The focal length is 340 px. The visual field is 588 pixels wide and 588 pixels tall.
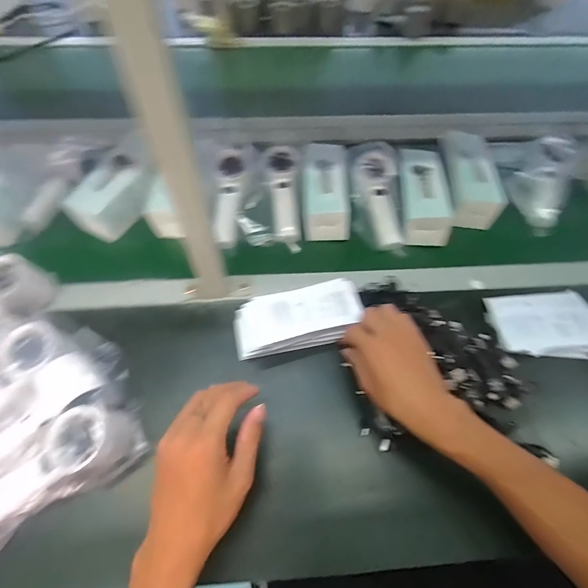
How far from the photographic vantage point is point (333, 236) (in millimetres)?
519

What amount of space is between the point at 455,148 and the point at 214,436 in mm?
607

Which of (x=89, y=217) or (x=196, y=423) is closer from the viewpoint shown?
(x=196, y=423)

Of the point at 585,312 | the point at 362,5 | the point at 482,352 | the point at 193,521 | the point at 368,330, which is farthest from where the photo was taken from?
the point at 362,5

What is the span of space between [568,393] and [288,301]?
0.507m

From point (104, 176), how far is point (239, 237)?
21.9 centimetres

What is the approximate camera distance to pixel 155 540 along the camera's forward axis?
24.6 cm

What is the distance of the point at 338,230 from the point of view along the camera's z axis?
51.2 centimetres

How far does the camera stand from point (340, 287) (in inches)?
16.59

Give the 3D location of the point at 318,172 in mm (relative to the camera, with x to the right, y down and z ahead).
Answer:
(38, -189, 525)

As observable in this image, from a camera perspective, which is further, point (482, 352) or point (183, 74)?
point (183, 74)

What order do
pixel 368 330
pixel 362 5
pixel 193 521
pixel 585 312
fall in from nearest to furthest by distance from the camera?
pixel 193 521, pixel 368 330, pixel 585 312, pixel 362 5

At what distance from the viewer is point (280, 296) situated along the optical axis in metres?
0.397

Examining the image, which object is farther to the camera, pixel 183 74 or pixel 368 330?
pixel 183 74

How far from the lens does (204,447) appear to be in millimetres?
246

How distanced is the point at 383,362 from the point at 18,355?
1.281ft

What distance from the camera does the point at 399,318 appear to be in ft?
1.192

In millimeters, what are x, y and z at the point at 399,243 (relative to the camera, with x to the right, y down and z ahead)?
(163, -78, 521)

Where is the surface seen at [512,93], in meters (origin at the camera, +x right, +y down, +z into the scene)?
(0.749, -0.690, 1.158)

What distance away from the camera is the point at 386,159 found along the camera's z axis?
1.749 feet

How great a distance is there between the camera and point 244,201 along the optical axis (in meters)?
0.533

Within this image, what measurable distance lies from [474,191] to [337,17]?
2.403ft

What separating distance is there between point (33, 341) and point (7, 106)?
959 mm
